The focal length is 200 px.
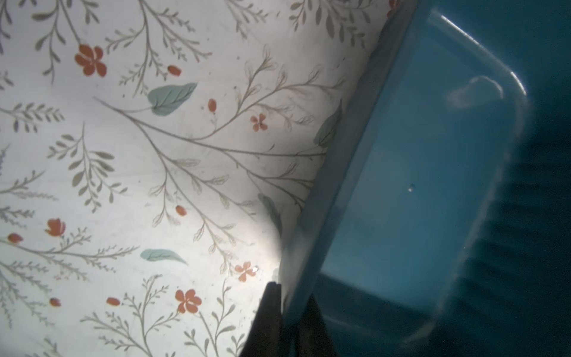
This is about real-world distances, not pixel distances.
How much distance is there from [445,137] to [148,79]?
0.210 meters

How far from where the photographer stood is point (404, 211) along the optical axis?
0.151m

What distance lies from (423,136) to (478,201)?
67 mm

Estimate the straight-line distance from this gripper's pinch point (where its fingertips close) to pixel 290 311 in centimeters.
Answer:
2.5

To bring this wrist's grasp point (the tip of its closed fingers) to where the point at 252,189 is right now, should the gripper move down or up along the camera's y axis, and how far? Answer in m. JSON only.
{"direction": "up", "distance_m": 0.042}

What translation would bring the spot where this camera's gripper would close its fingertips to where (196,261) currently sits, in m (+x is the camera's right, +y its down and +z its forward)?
(-0.065, 0.006, 0.050)

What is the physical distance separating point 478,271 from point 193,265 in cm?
21.6

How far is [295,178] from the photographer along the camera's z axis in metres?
0.147

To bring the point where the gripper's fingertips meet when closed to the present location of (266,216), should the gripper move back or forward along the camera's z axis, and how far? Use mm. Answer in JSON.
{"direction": "forward", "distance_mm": 53}

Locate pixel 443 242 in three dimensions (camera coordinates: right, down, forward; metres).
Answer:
(0.125, 0.047, 0.157)

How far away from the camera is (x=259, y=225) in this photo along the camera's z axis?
148 mm

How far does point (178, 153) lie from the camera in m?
0.137

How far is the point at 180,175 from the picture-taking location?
0.138 m

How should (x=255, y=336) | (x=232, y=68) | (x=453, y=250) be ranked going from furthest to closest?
1. (x=453, y=250)
2. (x=232, y=68)
3. (x=255, y=336)

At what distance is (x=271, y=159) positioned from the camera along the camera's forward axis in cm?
14.4

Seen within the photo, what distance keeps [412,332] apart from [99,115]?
0.278 m

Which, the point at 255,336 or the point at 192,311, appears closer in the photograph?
the point at 255,336

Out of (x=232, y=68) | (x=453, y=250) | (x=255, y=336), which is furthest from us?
(x=453, y=250)

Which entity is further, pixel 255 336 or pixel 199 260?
pixel 199 260

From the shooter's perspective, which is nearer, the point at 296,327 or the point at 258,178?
the point at 296,327

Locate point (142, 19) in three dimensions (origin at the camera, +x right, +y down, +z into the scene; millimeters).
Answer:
(-91, -94, 126)

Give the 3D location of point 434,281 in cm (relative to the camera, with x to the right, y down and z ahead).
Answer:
(12.1, 7.8, 16.1)

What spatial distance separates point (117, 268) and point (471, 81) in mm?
281

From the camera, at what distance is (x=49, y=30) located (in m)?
0.122

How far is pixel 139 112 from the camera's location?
13.2 centimetres

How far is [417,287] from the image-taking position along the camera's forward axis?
6.30 inches

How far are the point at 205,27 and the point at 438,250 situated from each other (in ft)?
0.749
